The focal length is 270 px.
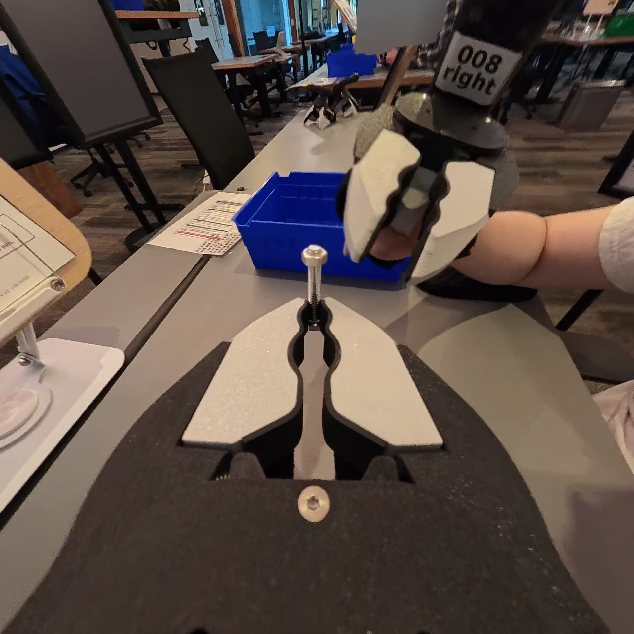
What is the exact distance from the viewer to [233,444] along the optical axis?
63 mm

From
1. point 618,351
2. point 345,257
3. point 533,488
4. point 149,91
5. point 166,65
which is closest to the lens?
point 533,488

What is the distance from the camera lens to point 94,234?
2141mm

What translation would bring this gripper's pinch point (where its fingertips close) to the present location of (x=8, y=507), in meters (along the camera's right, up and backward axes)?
(-0.303, -0.195, -0.118)

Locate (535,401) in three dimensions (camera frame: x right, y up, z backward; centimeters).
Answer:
(24.9, -9.6, -30.4)

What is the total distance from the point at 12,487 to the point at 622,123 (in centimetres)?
539.5

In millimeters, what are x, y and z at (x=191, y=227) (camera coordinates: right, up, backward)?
(-298, 213, -630)

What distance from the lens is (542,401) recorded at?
0.30 m

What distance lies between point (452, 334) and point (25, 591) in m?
0.50

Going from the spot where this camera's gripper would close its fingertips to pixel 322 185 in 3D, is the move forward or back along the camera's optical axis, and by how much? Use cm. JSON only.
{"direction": "forward", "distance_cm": 41.1}

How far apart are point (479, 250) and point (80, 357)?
0.56 m

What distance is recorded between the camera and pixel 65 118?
60.6cm

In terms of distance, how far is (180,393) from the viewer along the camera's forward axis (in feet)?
0.25

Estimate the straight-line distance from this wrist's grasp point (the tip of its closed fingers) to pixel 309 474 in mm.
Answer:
206

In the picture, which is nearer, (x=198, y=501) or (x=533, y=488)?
(x=198, y=501)

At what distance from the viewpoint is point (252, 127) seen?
13.801 ft

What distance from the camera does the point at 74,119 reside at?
0.62 metres

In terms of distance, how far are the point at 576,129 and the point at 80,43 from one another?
457.6 centimetres

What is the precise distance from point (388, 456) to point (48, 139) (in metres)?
3.79

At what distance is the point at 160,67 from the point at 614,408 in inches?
55.70

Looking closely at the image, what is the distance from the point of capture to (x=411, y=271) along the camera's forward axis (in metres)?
0.12

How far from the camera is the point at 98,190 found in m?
2.81

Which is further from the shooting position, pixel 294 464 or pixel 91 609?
pixel 294 464

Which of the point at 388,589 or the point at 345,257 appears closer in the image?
the point at 388,589

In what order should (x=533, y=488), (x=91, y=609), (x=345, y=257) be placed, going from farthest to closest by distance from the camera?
(x=345, y=257) → (x=533, y=488) → (x=91, y=609)

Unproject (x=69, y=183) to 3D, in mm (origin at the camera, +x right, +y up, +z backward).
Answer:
(-2761, 1492, -2963)

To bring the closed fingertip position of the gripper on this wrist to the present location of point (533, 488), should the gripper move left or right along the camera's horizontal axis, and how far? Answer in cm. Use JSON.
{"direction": "right", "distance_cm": 20.3}
